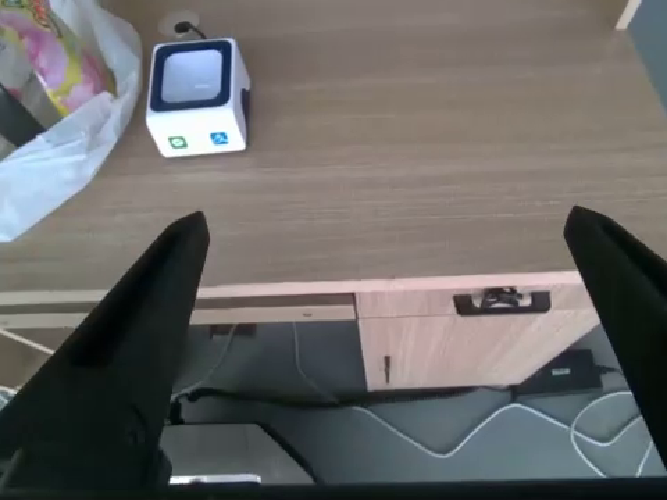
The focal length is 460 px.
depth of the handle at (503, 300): 19 inches
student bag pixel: can't see any student bag
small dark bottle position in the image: not found
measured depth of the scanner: 18 inches
